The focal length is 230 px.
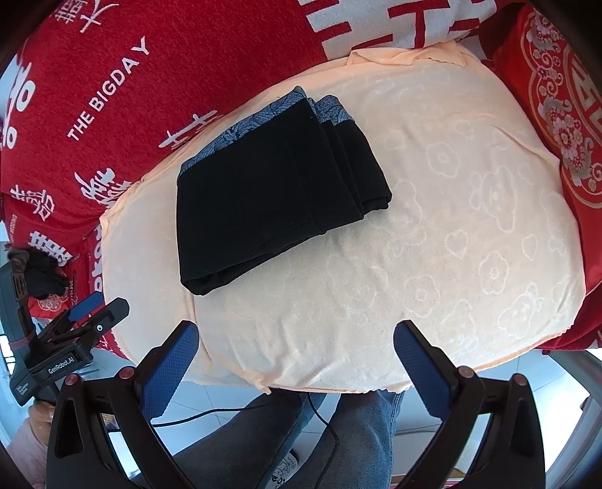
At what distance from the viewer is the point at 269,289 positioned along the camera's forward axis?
312mm

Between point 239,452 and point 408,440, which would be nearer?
point 239,452

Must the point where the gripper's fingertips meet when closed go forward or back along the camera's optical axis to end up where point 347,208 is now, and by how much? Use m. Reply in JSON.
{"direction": "forward", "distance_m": 0.073}

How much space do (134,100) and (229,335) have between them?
0.463 meters

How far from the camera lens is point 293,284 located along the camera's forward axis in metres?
0.298

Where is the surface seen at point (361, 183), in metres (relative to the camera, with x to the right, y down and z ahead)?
(0.068, -0.077, 0.223)

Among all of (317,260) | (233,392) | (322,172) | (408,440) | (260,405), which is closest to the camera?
(322,172)

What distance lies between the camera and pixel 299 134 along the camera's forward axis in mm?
229

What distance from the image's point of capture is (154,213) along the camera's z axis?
1.526ft

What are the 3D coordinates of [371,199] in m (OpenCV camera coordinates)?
(0.079, -0.060, 0.224)

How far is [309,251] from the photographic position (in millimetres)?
289

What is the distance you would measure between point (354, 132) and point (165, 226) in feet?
1.375

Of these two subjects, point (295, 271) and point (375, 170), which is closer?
point (375, 170)

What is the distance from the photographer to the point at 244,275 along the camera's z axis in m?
0.329

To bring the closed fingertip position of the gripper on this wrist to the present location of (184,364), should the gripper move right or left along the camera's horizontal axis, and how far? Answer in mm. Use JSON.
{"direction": "left", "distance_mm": 53}

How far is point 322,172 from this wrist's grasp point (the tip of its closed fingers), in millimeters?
149

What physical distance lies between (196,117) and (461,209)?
43.3 centimetres

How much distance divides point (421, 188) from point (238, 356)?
363mm

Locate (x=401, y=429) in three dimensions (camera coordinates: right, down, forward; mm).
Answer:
(446, 716, 692)

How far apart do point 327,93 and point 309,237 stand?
243mm

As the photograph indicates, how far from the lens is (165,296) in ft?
1.412

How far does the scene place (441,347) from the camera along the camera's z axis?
22.5 cm

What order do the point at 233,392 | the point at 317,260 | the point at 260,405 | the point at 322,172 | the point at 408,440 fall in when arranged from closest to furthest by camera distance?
the point at 322,172 < the point at 317,260 < the point at 260,405 < the point at 408,440 < the point at 233,392

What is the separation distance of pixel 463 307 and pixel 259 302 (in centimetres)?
26.9

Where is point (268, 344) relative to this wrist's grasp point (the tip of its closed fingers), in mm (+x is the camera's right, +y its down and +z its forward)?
(-40, 89, 190)

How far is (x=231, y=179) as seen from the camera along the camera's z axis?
27.1 cm

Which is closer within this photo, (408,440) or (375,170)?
(375,170)
